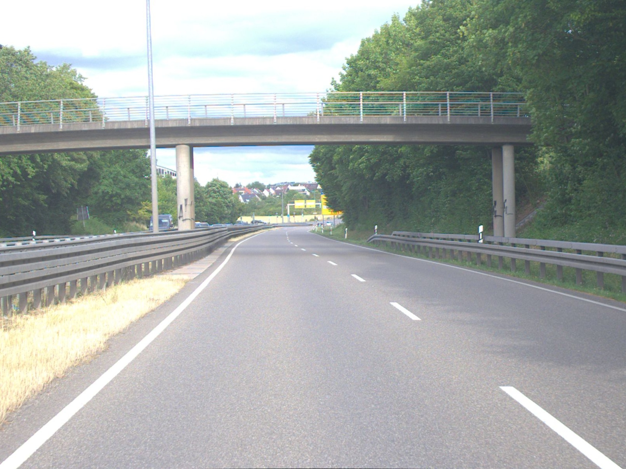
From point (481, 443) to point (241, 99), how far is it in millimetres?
47836

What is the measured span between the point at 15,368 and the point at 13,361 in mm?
511

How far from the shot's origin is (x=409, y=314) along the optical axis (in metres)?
20.7

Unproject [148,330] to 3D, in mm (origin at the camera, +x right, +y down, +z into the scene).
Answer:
(-2226, 1282, 18087)

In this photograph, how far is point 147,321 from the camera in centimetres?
1942

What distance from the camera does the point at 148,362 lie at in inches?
554

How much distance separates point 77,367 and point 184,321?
6608 millimetres

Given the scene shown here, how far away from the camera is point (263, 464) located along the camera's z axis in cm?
829

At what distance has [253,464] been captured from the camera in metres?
8.26

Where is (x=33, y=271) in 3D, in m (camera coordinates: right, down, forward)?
(-4.36, 0.57, 20.87)

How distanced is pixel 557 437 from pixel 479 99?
57.7 m

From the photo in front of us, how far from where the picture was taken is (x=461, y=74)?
2590 inches

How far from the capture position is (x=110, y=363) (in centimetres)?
1399

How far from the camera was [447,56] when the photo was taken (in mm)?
65088

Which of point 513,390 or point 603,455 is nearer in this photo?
point 603,455

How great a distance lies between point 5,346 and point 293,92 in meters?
42.0

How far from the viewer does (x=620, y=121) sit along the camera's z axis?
153ft

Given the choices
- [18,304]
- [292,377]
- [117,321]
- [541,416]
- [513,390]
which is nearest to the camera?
[541,416]

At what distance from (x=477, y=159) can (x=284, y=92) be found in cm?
1747

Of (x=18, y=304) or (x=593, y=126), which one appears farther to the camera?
(x=593, y=126)

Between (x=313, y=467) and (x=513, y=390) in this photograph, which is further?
(x=513, y=390)

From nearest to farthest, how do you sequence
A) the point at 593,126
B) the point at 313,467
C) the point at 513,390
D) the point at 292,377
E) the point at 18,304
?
1. the point at 313,467
2. the point at 513,390
3. the point at 292,377
4. the point at 18,304
5. the point at 593,126

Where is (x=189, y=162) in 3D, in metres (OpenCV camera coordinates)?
(-5.33, -3.08, 57.91)
